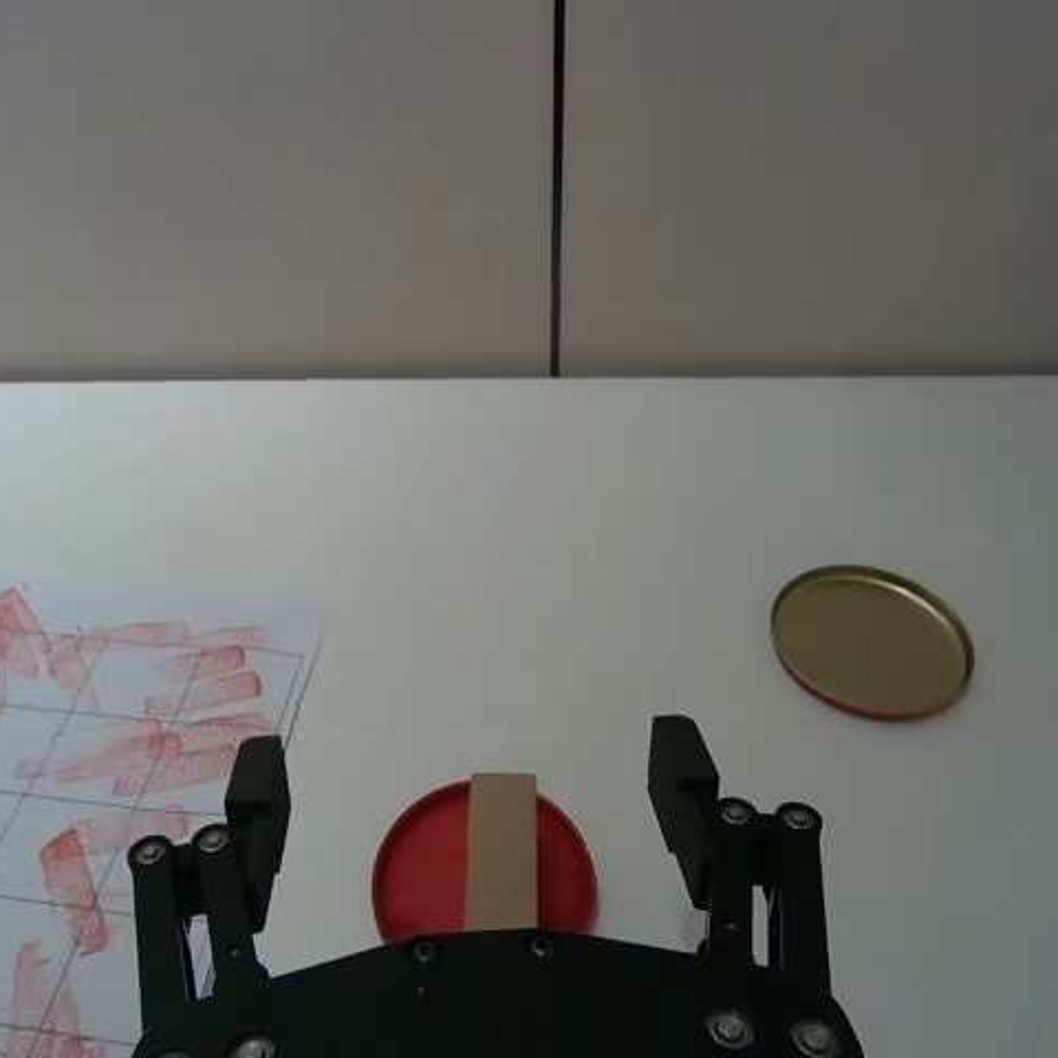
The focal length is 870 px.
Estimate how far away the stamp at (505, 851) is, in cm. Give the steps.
True size ~ 1.7 cm
Endpoints: (467, 851), (535, 852)
Apparent size = sqrt((535 - 467)**2 + (852 - 851)**2) = 68 px
Distance from the camera = focal length * true size / apparent size = 870 * 1.7 / 68 = 21.8 cm
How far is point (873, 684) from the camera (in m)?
0.294
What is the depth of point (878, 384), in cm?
41.3
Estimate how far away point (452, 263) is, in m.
0.399
